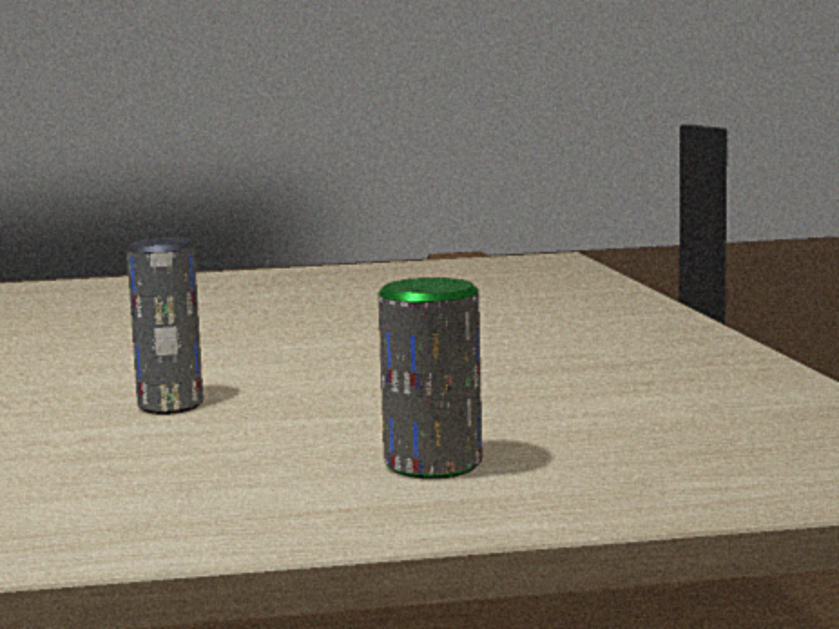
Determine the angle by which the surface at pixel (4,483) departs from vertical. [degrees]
90 deg
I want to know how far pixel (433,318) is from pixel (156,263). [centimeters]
26 centimeters
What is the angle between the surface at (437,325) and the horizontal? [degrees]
90 deg
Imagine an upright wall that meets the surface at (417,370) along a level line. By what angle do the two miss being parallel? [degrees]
0 deg
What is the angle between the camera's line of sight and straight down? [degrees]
78 deg
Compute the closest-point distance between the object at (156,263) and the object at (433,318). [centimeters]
20 centimeters
